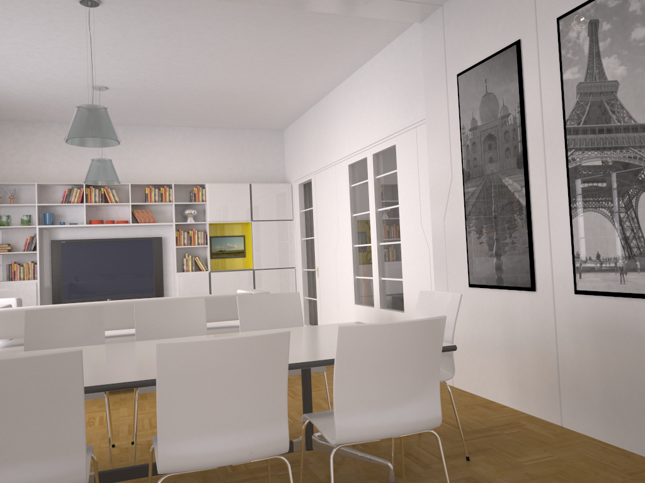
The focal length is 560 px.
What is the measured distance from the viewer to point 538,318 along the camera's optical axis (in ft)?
12.6

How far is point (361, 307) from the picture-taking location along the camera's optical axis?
7105mm

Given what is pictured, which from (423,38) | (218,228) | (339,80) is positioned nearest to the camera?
(423,38)

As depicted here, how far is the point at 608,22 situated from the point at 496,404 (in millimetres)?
2753

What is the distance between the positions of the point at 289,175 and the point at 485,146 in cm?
592

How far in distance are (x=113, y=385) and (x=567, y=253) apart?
2804 millimetres

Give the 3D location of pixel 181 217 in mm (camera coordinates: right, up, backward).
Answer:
(-2379, 201, -9396)

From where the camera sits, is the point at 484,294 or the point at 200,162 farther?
the point at 200,162

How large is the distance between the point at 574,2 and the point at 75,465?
3628mm

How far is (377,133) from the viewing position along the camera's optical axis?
21.4 ft

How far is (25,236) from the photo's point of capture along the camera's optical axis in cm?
859

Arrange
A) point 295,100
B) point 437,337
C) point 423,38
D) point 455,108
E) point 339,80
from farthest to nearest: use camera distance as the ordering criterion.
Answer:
point 295,100 > point 339,80 > point 423,38 > point 455,108 > point 437,337

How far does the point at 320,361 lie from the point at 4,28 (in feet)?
16.0

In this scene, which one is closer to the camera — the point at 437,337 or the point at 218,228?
the point at 437,337

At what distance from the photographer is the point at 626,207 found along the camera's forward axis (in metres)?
3.14

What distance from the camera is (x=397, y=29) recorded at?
19.0 feet

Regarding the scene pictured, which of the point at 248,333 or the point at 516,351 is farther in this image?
the point at 516,351

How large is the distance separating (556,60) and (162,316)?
313 centimetres

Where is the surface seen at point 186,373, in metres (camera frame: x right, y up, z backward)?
(-0.47, -0.50, -1.93)

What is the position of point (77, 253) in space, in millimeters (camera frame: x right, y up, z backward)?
(-3835, -376, -8751)

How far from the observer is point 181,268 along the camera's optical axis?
30.7 ft

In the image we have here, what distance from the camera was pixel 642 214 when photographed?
9.97ft

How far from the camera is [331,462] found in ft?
7.18
